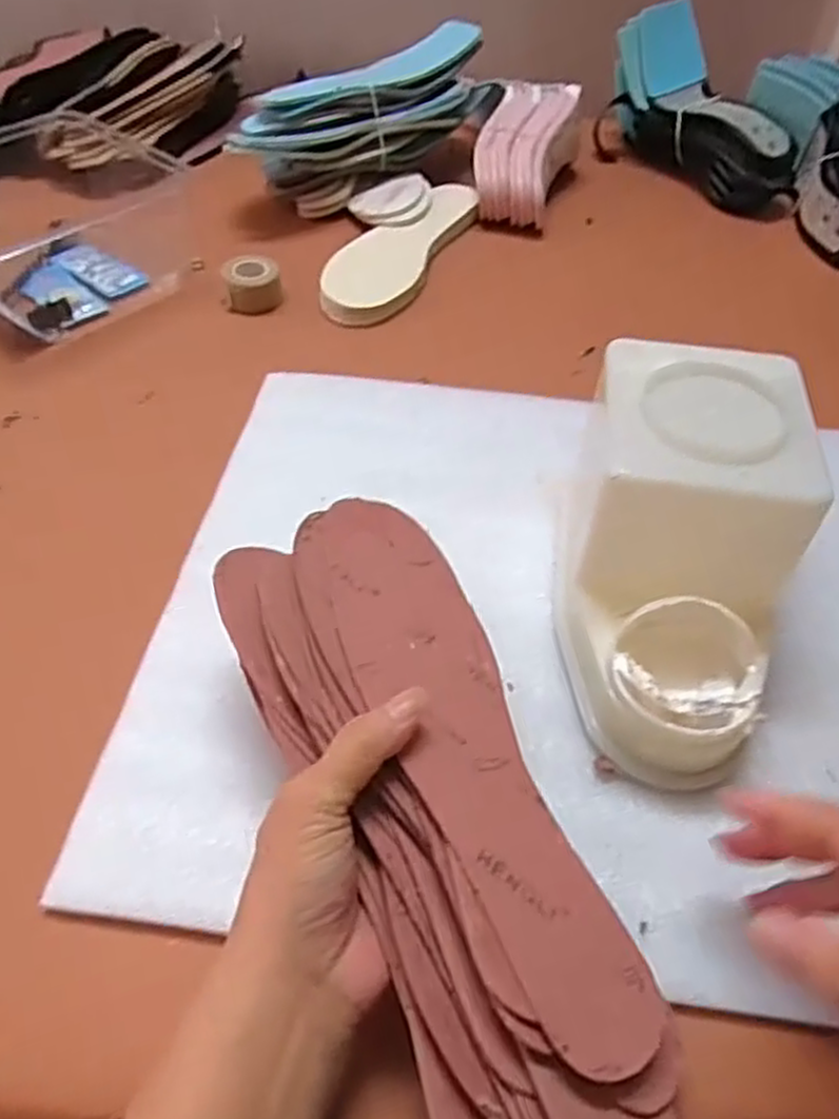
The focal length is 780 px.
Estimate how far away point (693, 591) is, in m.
0.34
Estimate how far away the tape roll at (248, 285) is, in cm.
65.3
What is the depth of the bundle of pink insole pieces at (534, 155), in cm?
77.7
